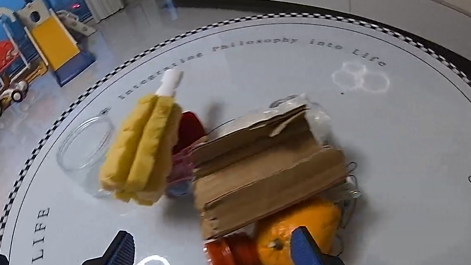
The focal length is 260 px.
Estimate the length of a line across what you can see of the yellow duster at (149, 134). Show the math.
True span ≈ 4.9 cm
Opposite edges: (120, 126), (176, 143)
Apparent span = √((176 - 120)² + (143 - 126)²) = 59 px
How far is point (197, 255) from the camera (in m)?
0.204
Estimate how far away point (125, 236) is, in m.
0.103
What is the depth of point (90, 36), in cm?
236.4
